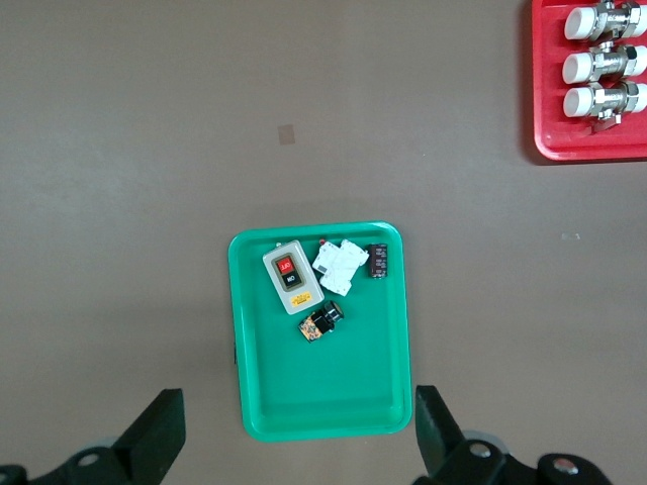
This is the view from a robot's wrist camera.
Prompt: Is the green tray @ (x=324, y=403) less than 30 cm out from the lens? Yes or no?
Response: No.

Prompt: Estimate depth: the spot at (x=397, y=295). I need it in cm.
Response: Approximately 60.2 cm.

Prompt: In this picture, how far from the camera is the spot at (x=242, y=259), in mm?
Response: Approximately 601 mm.

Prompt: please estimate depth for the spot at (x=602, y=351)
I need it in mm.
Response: Approximately 628 mm.

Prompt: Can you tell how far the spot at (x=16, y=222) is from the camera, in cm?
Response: Approximately 61.5 cm.

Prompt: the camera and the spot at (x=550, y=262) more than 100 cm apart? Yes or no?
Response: No.

